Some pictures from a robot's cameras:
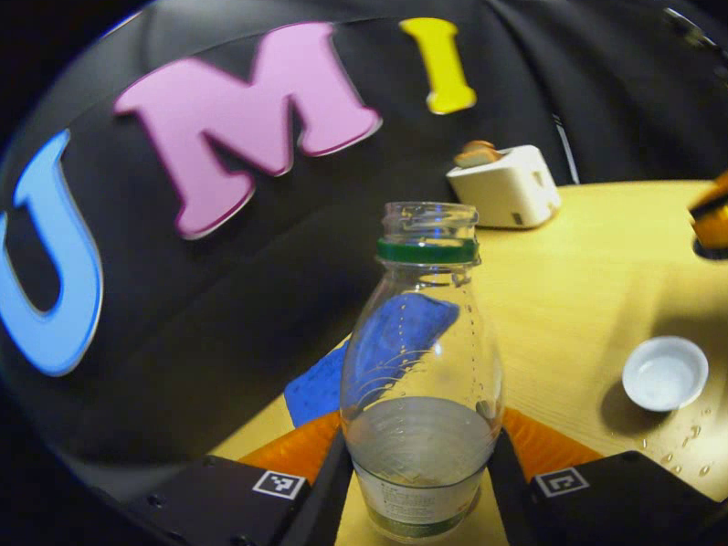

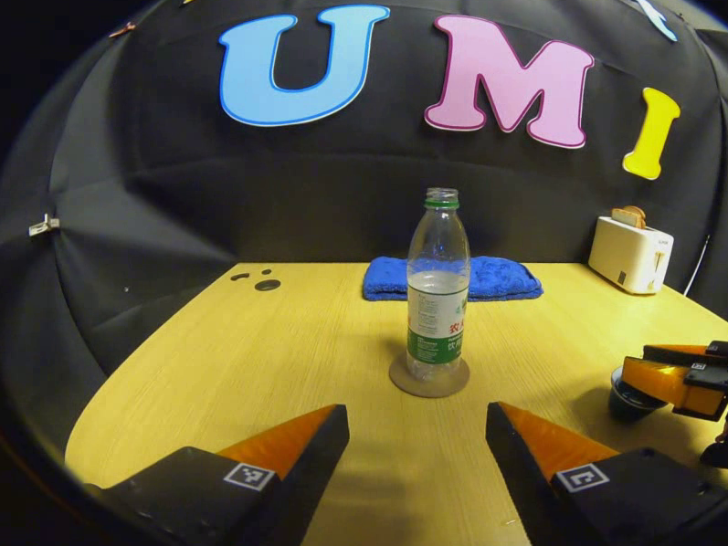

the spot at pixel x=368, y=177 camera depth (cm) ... 53
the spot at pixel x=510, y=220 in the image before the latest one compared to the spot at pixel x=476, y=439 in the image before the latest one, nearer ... spot at pixel x=476, y=439 in the image before the latest one
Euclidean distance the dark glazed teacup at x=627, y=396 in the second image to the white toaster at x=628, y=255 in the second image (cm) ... 48
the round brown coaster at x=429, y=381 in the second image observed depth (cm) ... 30
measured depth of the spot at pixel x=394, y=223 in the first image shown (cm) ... 8
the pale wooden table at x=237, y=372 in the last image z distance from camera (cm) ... 33
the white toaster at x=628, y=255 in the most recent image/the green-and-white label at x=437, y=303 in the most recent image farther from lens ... white toaster
